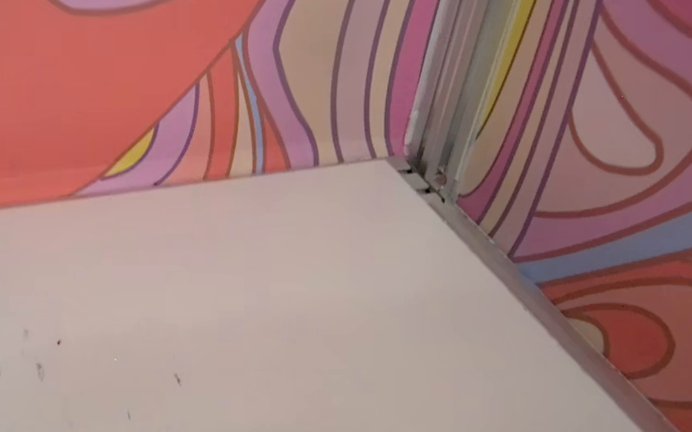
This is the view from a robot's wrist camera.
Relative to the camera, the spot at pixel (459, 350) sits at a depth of 31.6 cm.
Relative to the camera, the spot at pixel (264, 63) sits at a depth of 43.3 cm.
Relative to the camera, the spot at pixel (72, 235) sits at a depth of 34.3 cm.
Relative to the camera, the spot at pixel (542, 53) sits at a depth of 42.1 cm.
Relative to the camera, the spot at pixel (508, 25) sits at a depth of 44.8 cm.
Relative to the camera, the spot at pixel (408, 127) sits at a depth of 50.7 cm.
